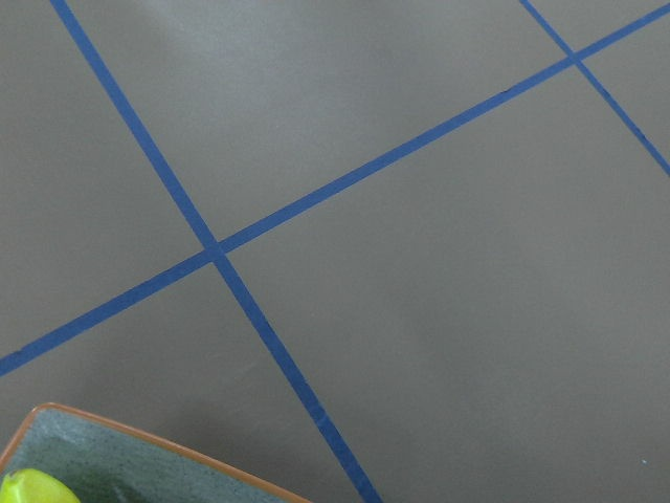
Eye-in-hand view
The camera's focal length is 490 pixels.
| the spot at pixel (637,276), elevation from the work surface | 0.0 inches. |
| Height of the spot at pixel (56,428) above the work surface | 2.4 inches. |
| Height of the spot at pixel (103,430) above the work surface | 2.3 inches. |
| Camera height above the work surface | 13.3 inches. |
